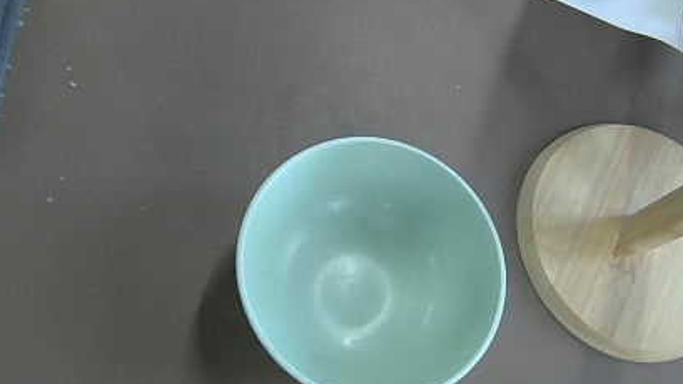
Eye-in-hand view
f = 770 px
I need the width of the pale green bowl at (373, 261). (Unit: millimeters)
133mm or so.
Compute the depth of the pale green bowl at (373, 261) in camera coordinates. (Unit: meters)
The camera is 0.420m from the pale green bowl at (373, 261).
